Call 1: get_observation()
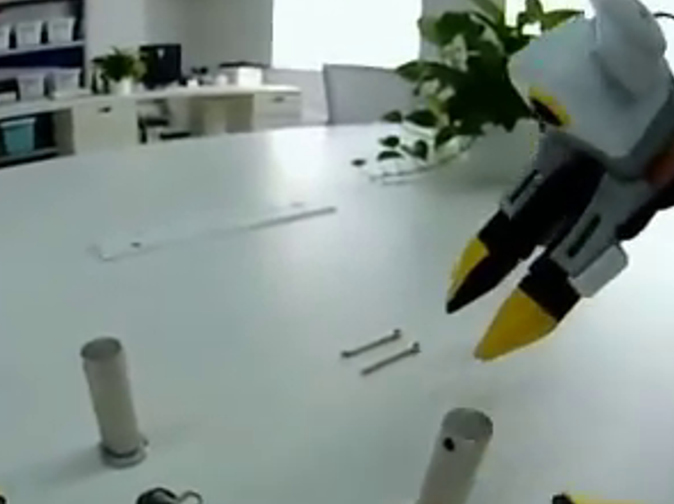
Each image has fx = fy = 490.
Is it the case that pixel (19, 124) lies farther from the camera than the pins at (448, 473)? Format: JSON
{"answer": true}
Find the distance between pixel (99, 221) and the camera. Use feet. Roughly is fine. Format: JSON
{"answer_ft": 2}
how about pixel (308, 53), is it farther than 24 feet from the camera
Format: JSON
{"answer": false}
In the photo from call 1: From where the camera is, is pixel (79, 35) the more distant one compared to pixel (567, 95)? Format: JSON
{"answer": true}
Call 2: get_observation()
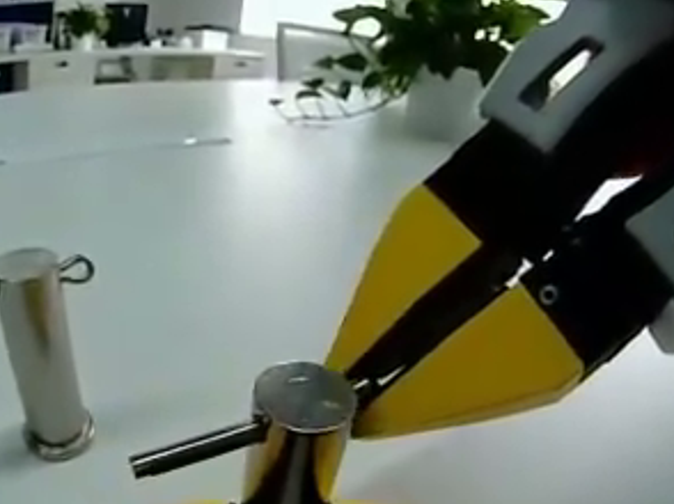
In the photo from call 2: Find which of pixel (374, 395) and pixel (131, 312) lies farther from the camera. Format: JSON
{"answer": "pixel (131, 312)"}
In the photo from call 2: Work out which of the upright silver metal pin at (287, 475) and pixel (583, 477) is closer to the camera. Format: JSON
{"answer": "upright silver metal pin at (287, 475)"}
